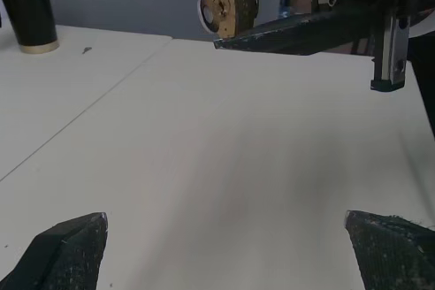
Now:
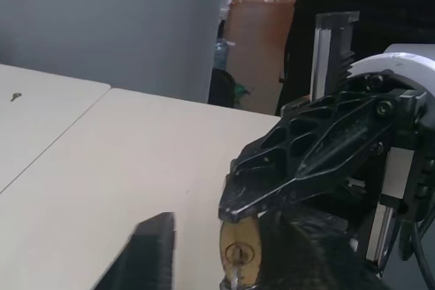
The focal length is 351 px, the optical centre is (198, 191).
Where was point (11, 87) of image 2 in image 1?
[81, 43]
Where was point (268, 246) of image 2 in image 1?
moved
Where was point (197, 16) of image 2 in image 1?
out of view
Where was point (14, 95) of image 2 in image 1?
[85, 48]
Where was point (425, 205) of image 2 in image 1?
moved
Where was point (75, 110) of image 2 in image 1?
[138, 59]
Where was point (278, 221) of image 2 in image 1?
on the gripper
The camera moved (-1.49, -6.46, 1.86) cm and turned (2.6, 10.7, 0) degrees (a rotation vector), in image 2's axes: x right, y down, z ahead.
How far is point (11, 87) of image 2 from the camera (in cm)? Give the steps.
In image 1: (81, 43)
Lens distortion: small
Without the rotation = (81, 43) rotated by (-2.6, -10.7, 0) degrees = (5, 50)
Disparity in y = 50 - 87 = -37 px
Pixels from centre = 50 - 191 = -141 px
Depth = (focal length * move down - pixels from centre * move ahead) / disparity = (351 * (-6.46) - (-141) * 1.86) / (-37) = (-2267.46 - (-262.26)) / (-37) = -2005.2 / (-37) = 54.2 cm
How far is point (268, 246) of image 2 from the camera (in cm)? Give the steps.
In image 1: it moved, so can't triangulate
Depth ≈ 9.3 cm
